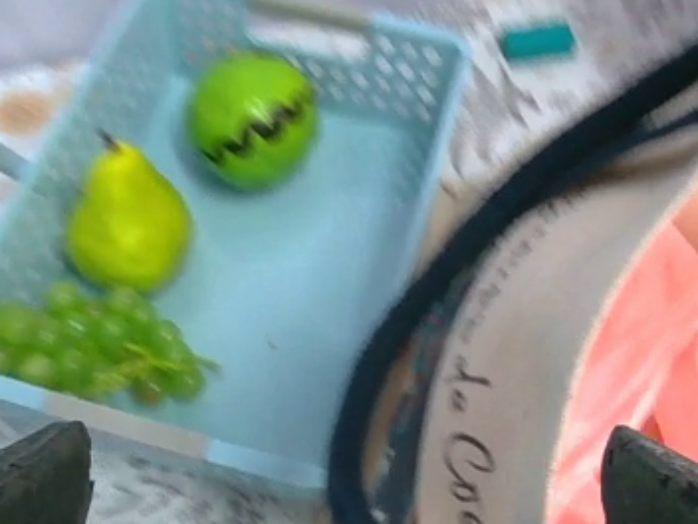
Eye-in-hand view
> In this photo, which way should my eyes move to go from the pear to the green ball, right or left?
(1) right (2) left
1
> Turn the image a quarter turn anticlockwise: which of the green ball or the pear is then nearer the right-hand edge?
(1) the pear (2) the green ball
1
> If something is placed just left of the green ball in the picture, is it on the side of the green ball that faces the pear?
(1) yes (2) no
1
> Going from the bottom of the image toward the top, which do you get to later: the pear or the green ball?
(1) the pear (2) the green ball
2
